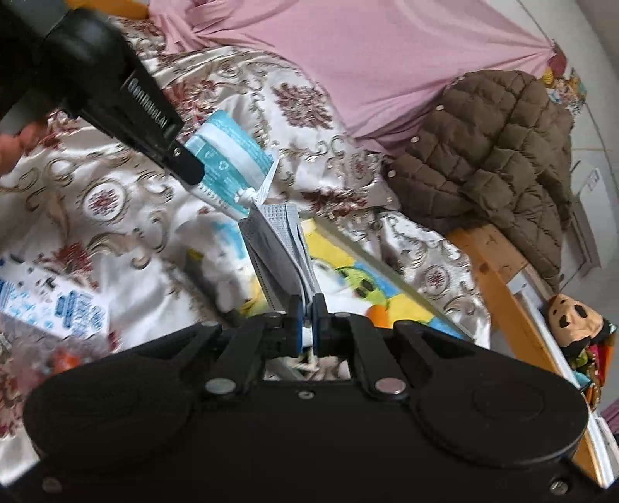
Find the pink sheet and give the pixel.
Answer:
[348, 70]

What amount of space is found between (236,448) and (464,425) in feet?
0.140

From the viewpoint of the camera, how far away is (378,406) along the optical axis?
5.2 centimetres

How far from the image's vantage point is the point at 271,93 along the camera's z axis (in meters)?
0.693

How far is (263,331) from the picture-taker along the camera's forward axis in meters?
0.090

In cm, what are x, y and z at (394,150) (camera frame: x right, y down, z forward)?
(29.6, -35.5, 102.8)

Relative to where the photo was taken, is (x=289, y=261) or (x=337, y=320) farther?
(x=289, y=261)

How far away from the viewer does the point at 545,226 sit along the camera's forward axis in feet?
2.207

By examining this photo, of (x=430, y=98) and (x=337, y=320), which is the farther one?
(x=430, y=98)

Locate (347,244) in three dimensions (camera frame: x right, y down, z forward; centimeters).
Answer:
(6.4, -0.1, 60.1)

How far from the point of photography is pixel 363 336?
8.3 cm

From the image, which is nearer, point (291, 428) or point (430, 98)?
point (291, 428)

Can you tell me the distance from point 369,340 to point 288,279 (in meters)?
0.077

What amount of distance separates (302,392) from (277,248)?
10.2cm

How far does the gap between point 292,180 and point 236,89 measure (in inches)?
11.18

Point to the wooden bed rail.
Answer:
(499, 271)

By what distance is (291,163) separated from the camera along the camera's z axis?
0.605 m

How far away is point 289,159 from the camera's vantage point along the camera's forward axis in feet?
1.996

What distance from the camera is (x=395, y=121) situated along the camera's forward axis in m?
0.972
